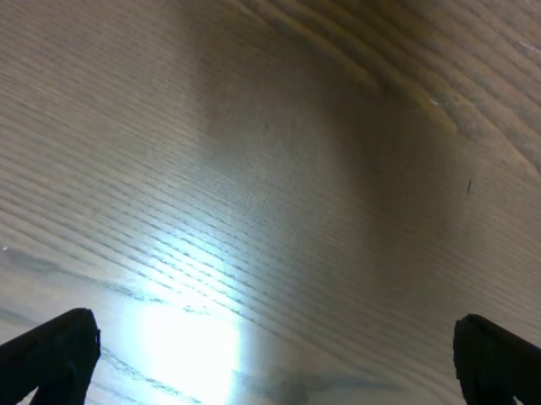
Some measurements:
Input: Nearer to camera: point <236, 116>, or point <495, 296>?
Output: It looks like point <236, 116> is nearer.
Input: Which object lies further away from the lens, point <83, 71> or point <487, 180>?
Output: Point <487, 180> sits farther back.
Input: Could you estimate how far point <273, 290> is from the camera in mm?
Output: 249 mm, roughly.
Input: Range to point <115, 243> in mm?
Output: Around 234 mm.
